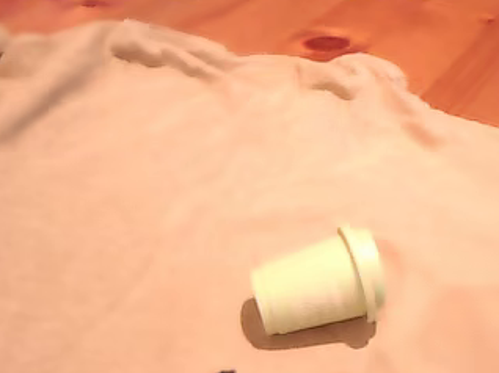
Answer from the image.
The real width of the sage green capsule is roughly 2.8 centimetres.
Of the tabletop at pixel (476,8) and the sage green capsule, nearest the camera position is the sage green capsule.
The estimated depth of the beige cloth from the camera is 27.2 centimetres.
